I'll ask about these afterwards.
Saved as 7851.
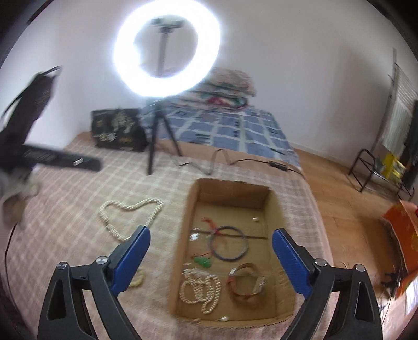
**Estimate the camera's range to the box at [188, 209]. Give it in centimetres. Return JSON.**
{"result_cm": 28}

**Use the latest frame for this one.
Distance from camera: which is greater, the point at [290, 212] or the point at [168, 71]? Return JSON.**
{"result": "point at [168, 71]"}

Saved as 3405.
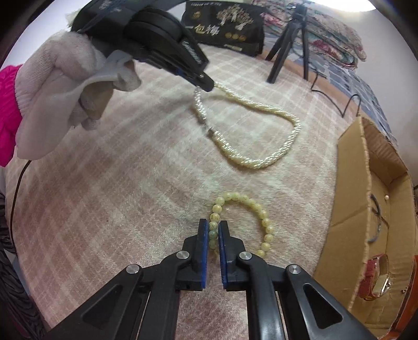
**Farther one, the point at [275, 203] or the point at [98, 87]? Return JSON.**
{"result": "point at [275, 203]"}

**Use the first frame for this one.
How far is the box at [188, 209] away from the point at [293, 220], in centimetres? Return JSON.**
{"result_cm": 25}

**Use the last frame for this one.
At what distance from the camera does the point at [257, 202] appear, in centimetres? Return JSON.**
{"result_cm": 14}

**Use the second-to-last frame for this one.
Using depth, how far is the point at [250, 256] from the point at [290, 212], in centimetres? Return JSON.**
{"result_cm": 17}

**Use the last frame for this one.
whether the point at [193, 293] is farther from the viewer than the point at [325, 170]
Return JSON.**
{"result": false}

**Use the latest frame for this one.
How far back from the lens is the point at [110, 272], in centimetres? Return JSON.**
{"result_cm": 11}

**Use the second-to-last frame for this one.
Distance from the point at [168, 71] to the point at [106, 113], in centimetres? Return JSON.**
{"result_cm": 72}

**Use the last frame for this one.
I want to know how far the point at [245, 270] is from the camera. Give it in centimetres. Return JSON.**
{"result_cm": 7}

